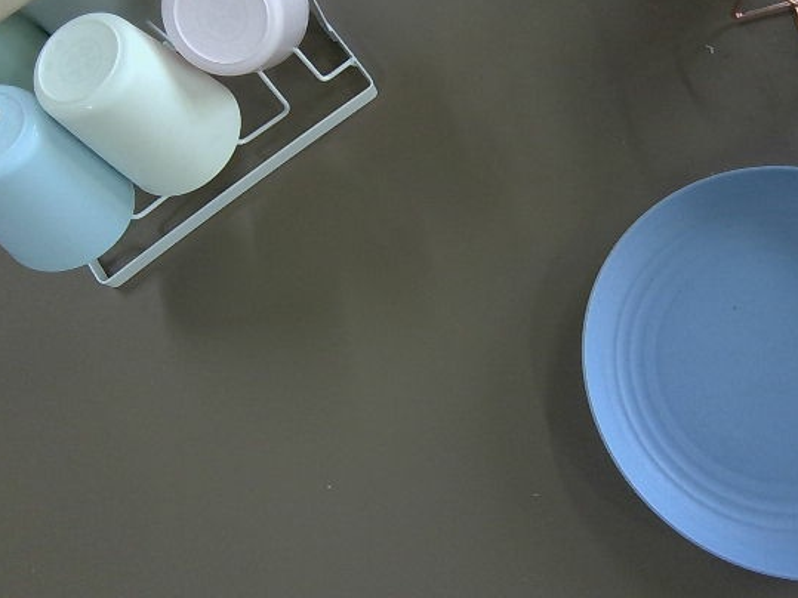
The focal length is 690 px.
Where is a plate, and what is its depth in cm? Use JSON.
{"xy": [761, 378], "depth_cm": 40.1}
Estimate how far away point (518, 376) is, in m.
0.424
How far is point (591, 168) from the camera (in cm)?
45.0
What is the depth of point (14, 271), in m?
0.489
